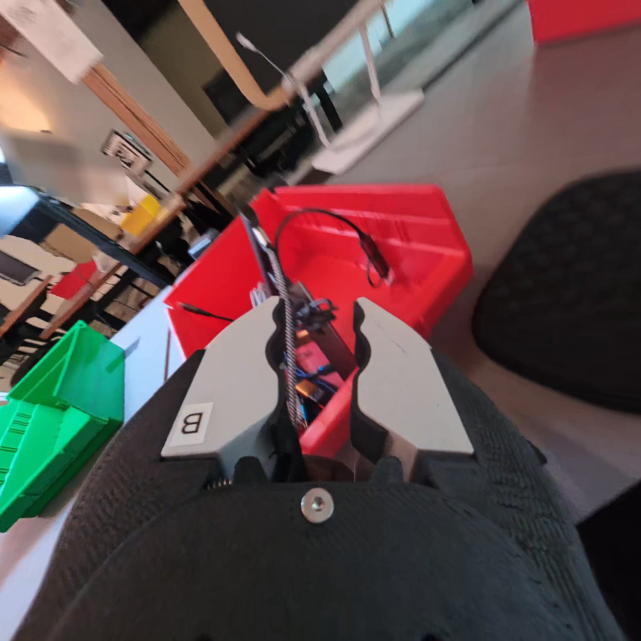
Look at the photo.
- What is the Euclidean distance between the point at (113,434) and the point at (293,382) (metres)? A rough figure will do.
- 0.42 m
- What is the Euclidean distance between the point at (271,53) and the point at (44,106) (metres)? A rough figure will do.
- 6.61 m
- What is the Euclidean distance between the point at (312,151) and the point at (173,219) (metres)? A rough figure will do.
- 2.15 m
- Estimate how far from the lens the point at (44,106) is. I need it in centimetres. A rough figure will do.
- 435 cm
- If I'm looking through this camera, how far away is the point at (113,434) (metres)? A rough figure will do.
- 0.43 m
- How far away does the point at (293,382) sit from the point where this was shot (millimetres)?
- 180 mm
